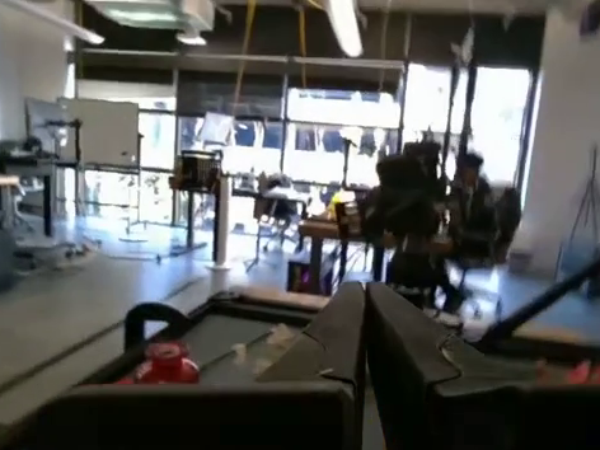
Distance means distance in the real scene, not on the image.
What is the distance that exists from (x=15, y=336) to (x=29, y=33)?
333.3cm

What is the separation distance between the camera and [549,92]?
4.23 meters

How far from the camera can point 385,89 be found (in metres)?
4.56

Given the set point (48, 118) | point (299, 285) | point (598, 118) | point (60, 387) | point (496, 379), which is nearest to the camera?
point (496, 379)

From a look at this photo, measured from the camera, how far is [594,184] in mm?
4109

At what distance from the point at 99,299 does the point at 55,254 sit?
1.03m

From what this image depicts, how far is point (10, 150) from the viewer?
352.5 cm

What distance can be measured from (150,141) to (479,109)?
378.9 centimetres

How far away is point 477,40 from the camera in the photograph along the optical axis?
4.38 metres

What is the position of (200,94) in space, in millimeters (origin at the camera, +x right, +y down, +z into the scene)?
(-1147, -1509, 4858)

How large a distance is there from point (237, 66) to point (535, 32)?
129.80 inches

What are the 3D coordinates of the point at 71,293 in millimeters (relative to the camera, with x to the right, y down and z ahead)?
(-1757, 527, 3269)

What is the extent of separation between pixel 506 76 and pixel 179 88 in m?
3.70

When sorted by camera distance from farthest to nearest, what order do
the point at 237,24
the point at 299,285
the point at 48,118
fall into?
1. the point at 237,24
2. the point at 48,118
3. the point at 299,285

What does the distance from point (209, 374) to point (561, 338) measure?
60.1 cm

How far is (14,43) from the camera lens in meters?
4.17

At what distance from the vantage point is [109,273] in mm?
3778

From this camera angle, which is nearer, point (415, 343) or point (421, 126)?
point (415, 343)

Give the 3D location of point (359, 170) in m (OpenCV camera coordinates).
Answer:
(0.675, -0.610, 4.637)

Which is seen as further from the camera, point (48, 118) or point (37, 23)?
point (37, 23)

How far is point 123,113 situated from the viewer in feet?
14.07

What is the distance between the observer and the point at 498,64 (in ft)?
14.35

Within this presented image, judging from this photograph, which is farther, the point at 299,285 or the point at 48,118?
the point at 48,118
